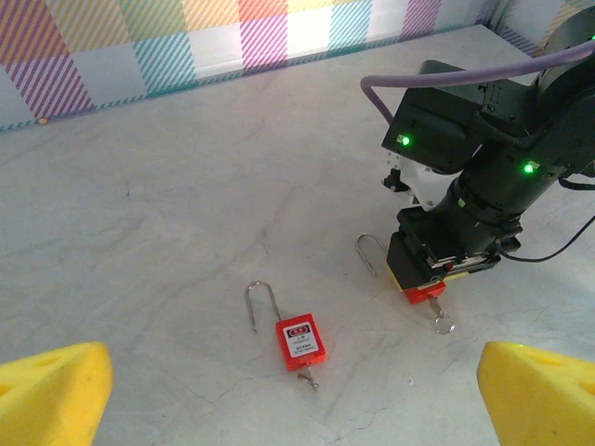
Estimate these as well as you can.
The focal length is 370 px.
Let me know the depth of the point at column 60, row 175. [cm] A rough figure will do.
About 49cm.
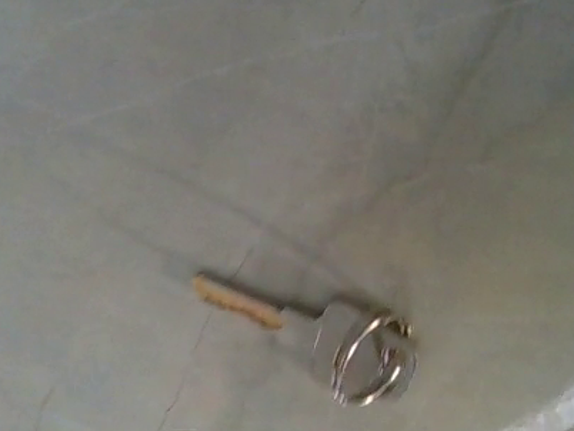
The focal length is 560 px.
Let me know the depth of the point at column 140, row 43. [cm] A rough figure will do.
About 11cm.
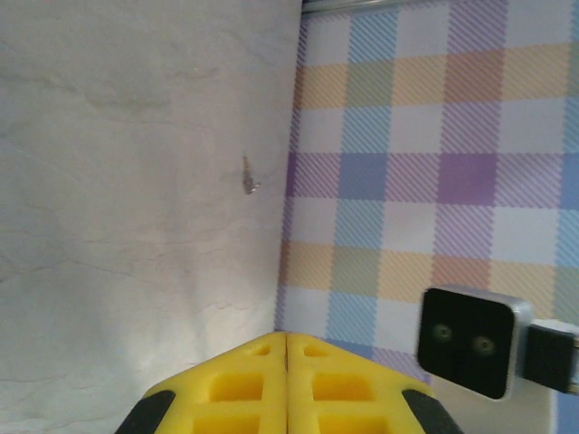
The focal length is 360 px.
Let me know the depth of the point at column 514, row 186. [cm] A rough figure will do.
About 57cm.
